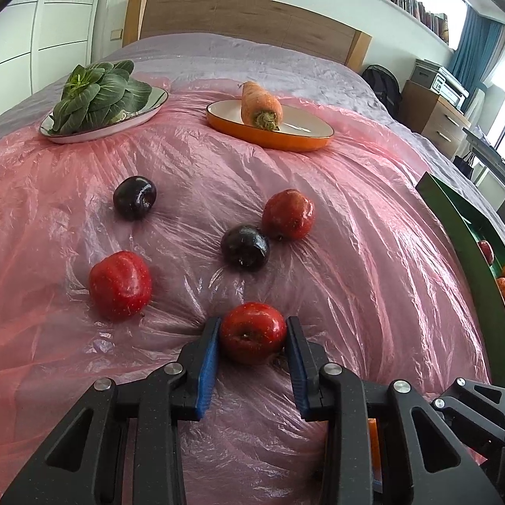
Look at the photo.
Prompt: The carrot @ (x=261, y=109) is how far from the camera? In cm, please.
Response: 22.5 centimeters.

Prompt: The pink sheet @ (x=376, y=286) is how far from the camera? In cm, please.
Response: 13.2 centimeters.

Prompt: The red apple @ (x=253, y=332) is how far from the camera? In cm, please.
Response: 9.7 centimeters.

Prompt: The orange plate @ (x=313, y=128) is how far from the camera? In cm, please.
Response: 28.9 centimeters.

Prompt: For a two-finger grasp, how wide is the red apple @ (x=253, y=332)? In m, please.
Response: 0.029 meters.

